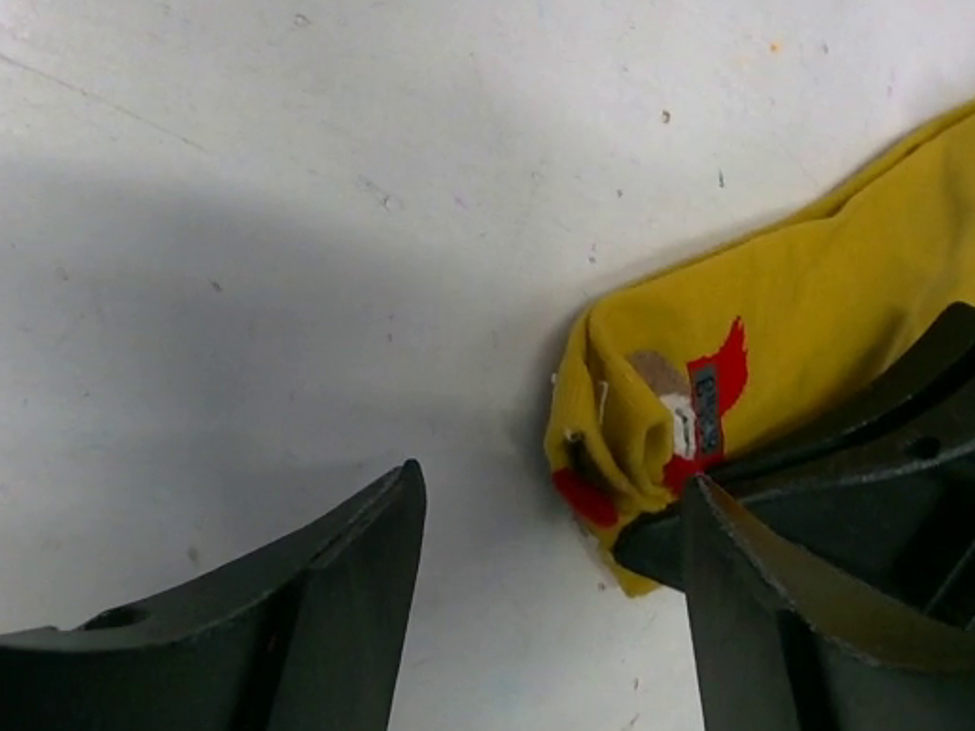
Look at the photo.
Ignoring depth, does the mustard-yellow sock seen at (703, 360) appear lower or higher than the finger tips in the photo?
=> higher
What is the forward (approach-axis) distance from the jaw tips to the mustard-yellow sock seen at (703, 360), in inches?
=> 1.9 inches
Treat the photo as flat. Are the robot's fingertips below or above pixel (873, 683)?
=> above
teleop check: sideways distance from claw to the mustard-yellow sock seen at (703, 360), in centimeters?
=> right by 3.7 centimeters
